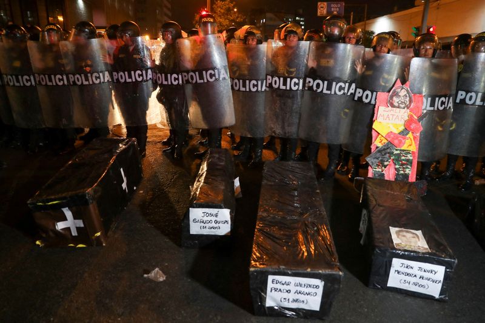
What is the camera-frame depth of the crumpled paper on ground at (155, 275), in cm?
266.6
